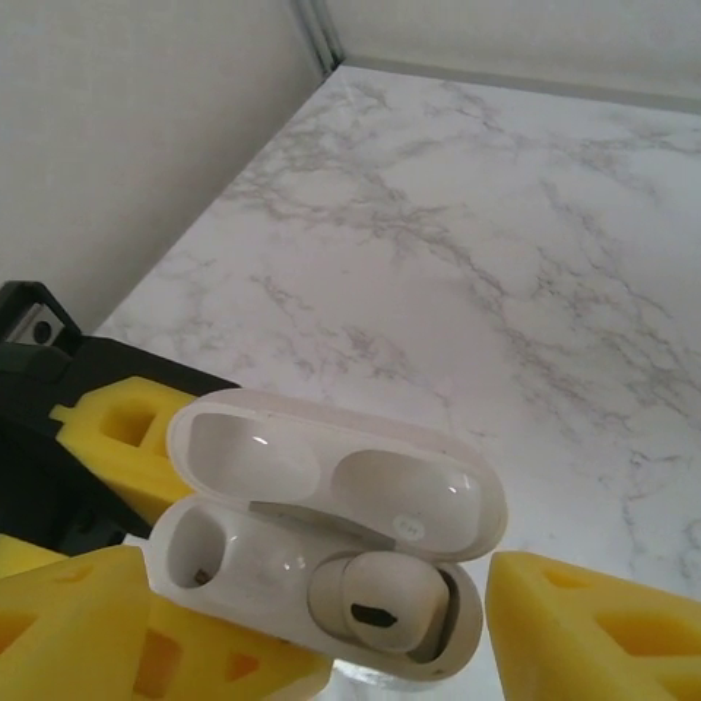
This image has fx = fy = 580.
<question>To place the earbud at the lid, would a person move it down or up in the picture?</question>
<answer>Up.</answer>
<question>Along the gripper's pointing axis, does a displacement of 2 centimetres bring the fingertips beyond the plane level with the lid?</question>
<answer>Yes.</answer>
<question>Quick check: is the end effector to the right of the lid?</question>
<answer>No.</answer>
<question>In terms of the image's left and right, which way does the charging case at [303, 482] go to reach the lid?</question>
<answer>Right.</answer>
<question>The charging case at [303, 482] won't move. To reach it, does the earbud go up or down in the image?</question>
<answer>Up.</answer>
